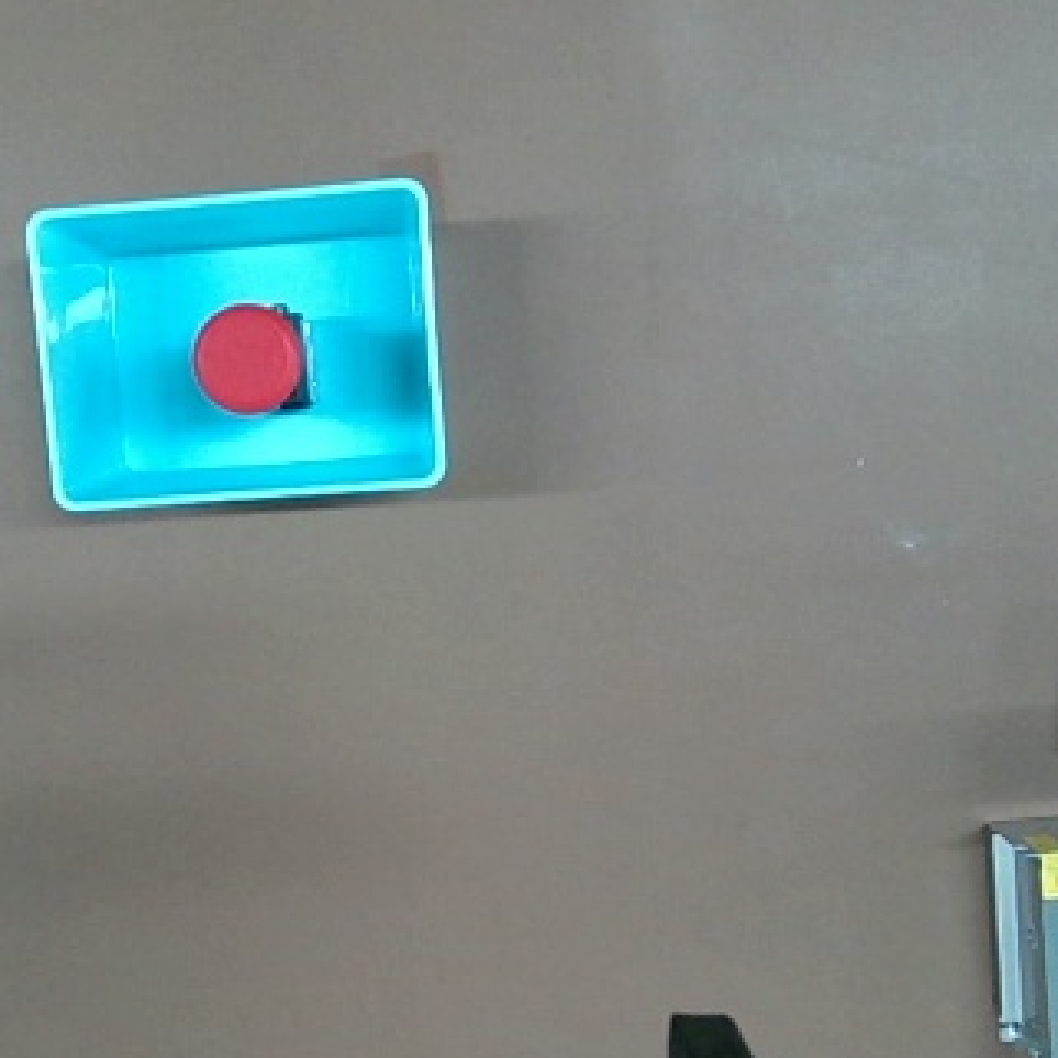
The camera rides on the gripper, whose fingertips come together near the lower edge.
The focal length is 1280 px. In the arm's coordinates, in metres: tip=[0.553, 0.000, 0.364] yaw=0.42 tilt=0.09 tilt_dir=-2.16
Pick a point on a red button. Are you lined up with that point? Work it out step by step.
Red button: at (248, 354)
Going straight down, the gripper lands at: (427, 593)
Gap right in the picture ~ -0.057 m
Gap up in the picture ~ 0.098 m
Picture right, in the arm's axes = (cos(yaw), sin(yaw)) = (cos(0.42), sin(0.42)) = (0.913, 0.408)
Picture up, in the arm's axes = (-sin(yaw), cos(yaw)) = (-0.408, 0.913)
Move = gap right * picture right + gap up * picture up = -0.057 * (0.913, 0.408) + 0.098 * (-0.408, 0.913) = (-0.092, 0.066) m
New position = tip + move = (0.553, 0.000) + (-0.092, 0.066) = (0.461, 0.066) m
Length of the move = sqrt((-0.092)**2 + 0.066**2) = 0.113 m
Lined up (within 0.02 m)? 0.113 >= 0.02, so no
